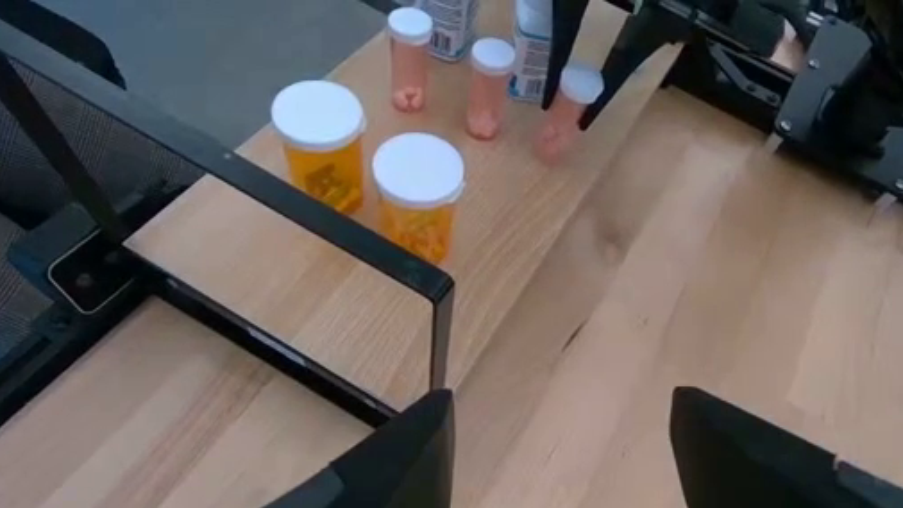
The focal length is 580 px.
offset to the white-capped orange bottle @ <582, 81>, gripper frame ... 0.025 m to the right, then 0.066 m up, then 0.268 m forward
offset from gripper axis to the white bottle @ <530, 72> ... 0.005 m to the left, then 0.074 m up
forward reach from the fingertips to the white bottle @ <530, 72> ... 0.339 m
